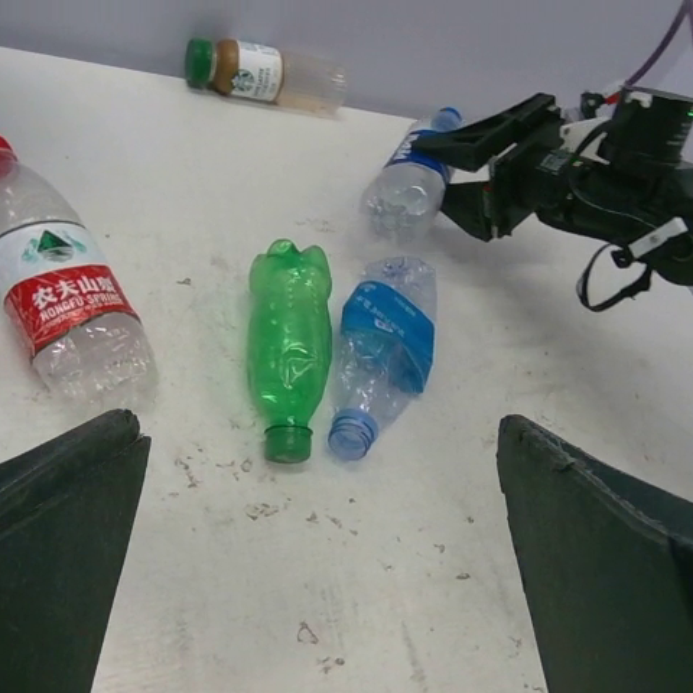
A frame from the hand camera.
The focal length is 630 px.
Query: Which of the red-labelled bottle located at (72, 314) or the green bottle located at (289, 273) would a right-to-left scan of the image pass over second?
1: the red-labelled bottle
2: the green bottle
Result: 1
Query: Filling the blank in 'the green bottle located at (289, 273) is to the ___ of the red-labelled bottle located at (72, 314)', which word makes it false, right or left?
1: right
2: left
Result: 2
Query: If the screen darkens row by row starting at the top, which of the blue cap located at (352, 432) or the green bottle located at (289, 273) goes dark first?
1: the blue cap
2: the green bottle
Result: 2
